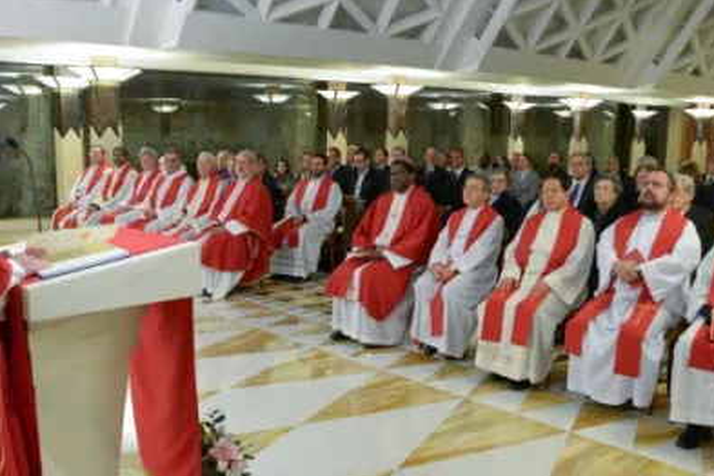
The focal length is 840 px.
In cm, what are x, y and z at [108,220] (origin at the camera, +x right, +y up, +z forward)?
(-284, 19, 989)

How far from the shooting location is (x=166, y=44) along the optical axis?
10.0 metres

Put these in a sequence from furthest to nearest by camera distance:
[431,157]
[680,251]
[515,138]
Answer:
[515,138]
[431,157]
[680,251]

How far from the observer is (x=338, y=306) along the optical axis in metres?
6.80

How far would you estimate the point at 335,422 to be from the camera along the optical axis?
482cm

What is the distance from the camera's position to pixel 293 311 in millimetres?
7993

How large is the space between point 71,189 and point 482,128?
9.76 meters

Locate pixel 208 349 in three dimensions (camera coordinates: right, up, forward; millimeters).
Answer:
(-1142, -864, 6535)

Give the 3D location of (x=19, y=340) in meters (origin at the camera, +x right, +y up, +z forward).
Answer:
(-1.10, -0.34, 2.80)

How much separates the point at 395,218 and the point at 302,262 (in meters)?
2.81

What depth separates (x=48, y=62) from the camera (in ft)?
39.9

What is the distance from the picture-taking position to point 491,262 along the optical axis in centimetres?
631

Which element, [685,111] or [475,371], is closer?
[475,371]

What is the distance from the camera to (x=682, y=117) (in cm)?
2192

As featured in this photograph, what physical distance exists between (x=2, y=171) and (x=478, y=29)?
776cm

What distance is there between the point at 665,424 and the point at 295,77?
11.0 m

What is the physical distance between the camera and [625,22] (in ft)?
48.3

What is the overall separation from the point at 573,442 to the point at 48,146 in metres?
11.7

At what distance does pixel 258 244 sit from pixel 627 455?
5220mm

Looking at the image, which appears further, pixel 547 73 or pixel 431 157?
pixel 547 73

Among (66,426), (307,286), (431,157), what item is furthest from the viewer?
(431,157)

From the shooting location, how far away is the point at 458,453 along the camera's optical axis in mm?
4352

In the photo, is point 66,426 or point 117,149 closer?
point 66,426
